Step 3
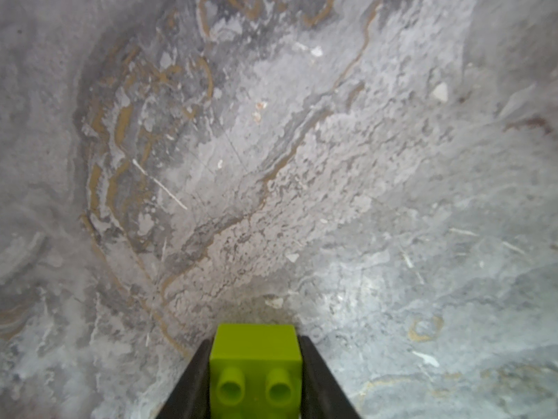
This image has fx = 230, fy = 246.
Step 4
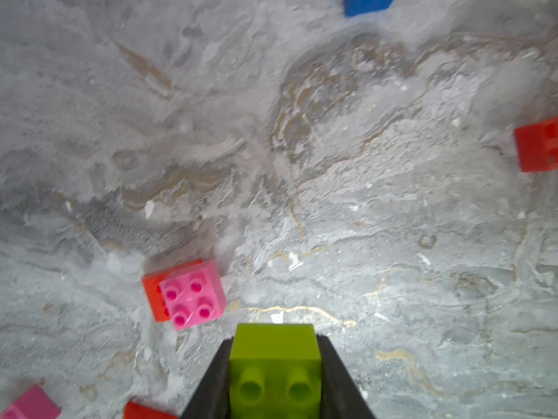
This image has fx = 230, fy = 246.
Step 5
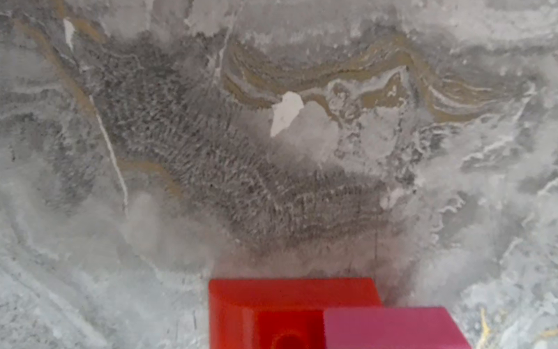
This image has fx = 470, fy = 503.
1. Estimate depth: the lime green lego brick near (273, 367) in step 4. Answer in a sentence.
Measured from the camera, the lime green lego brick near (273, 367) in step 4 is 7.1 cm away.
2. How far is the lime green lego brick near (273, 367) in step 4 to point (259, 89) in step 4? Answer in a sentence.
Going straight from the lime green lego brick near (273, 367) in step 4 to point (259, 89) in step 4 covers 16.1 cm.
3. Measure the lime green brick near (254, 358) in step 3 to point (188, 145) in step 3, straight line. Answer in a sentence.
A straight line from the lime green brick near (254, 358) in step 3 to point (188, 145) in step 3 would be 7.2 cm long.
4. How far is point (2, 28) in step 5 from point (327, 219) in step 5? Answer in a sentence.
As the crow flies, point (2, 28) in step 5 to point (327, 219) in step 5 is 9.9 cm.
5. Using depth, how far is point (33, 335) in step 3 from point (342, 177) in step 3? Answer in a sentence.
Measured point to point, point (33, 335) in step 3 and point (342, 177) in step 3 are 14.0 cm apart.
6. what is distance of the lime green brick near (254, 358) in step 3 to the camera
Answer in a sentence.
The range from the camera to the lime green brick near (254, 358) in step 3 is 7.4 cm.
